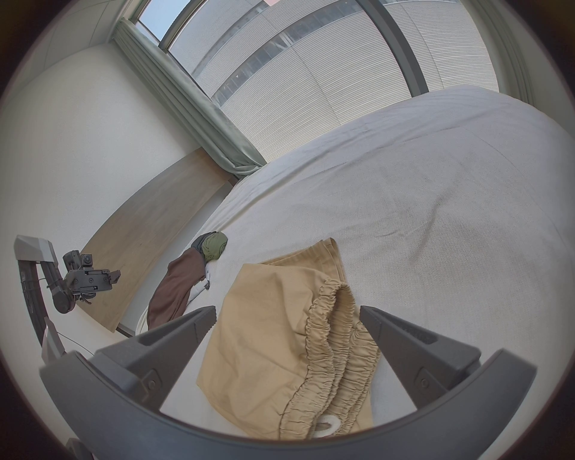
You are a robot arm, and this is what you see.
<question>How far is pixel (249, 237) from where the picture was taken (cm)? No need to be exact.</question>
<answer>roughly 45 cm</answer>
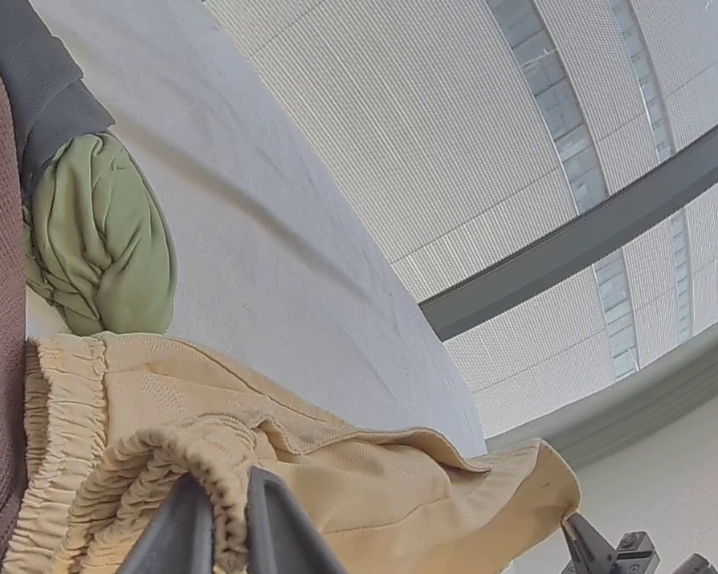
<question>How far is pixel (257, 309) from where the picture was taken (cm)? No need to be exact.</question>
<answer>roughly 37 cm</answer>
